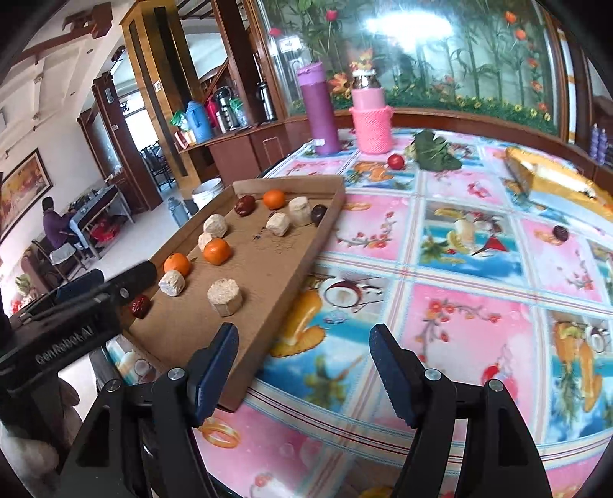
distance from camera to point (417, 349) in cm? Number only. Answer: 15.1
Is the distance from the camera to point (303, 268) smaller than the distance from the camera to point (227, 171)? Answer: yes
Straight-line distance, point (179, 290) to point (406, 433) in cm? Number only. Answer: 26.2
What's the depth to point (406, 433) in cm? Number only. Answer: 10.9
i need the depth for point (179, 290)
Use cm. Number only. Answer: 24.8
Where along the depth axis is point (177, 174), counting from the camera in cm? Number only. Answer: 203.4
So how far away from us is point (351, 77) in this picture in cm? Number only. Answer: 99.3
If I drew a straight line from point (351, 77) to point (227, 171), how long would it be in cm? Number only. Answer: 111.5
